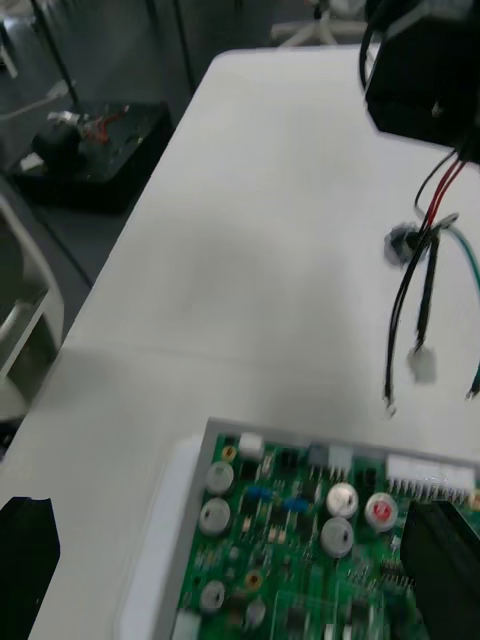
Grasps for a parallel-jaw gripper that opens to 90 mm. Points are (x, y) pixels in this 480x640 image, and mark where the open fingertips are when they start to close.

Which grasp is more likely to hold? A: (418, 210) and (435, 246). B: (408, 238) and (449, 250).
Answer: B

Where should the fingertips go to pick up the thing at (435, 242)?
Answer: [[408, 235], [449, 245]]

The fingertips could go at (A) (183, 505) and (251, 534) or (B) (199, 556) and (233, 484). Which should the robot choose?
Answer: A

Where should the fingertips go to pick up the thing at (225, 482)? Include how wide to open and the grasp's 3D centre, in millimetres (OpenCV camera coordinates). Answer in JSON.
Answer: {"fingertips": [[185, 498], [252, 500]], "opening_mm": 43, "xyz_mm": [-10, 113, 248]}

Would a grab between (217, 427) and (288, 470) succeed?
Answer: Yes

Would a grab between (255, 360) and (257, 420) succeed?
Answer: No

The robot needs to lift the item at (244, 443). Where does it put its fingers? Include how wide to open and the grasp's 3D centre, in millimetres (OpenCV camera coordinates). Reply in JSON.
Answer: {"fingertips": [[248, 474], [253, 422]], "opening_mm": 34, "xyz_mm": [11, 84, 260]}

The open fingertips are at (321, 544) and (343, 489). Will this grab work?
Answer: No

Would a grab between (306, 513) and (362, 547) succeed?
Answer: Yes

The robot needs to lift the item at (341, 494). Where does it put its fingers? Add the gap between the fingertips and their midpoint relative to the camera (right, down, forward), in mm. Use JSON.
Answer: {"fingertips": [[335, 449], [340, 605]], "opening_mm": 84, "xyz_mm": [62, 120, 234]}

